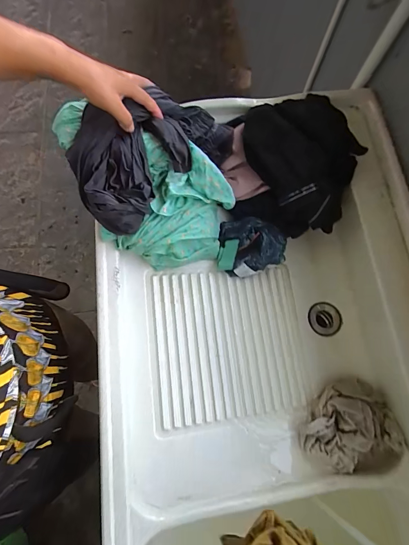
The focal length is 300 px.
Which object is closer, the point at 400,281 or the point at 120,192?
the point at 120,192

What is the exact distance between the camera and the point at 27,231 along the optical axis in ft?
4.390

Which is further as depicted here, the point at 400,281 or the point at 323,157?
the point at 400,281

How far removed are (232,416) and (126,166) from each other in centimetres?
44.2

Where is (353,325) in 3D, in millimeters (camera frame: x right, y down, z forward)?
(280, 99, 571)

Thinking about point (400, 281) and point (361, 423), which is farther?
point (400, 281)

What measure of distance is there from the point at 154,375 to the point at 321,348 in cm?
31.2

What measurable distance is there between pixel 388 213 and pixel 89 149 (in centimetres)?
53.9

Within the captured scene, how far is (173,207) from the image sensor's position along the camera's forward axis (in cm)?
50.7

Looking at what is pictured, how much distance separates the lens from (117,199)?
0.468 m

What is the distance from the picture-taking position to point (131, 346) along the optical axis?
500mm

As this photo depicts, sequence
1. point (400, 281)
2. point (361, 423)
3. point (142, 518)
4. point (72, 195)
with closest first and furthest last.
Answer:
1. point (142, 518)
2. point (361, 423)
3. point (400, 281)
4. point (72, 195)

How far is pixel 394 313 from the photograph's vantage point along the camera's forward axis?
54.4cm

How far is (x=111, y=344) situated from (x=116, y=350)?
13mm

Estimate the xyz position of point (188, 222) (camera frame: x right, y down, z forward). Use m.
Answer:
(-0.027, -0.084, 0.508)

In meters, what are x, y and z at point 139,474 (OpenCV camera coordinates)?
(-0.096, 0.298, 0.450)

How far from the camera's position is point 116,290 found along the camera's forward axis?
51.3 centimetres

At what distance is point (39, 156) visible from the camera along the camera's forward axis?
4.826ft

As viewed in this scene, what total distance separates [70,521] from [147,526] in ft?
3.275

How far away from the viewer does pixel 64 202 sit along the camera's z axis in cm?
139.3

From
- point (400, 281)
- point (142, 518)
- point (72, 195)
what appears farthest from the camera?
point (72, 195)

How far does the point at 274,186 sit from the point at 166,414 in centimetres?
42.5

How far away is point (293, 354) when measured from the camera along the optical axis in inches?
22.22
